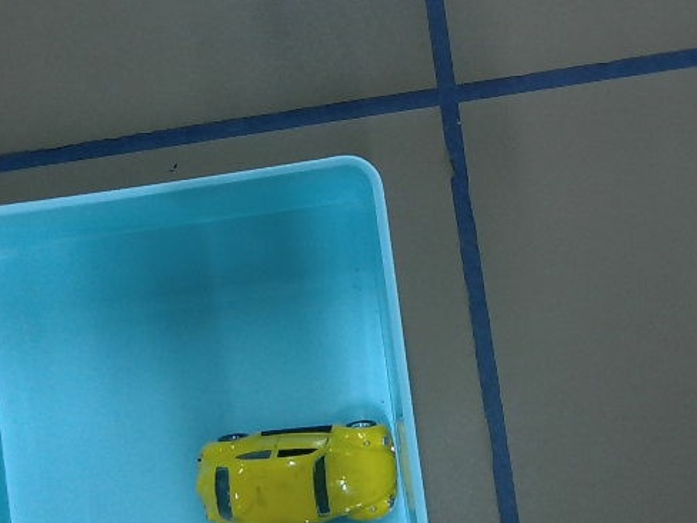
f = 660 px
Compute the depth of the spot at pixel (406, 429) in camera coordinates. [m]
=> 0.27 metres
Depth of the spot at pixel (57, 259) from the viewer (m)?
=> 0.38 metres
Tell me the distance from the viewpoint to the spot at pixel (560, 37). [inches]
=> 14 inches
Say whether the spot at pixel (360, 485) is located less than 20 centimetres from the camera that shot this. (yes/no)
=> no
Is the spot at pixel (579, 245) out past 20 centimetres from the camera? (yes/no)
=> yes
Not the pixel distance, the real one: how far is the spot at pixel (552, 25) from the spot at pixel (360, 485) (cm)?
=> 27 centimetres
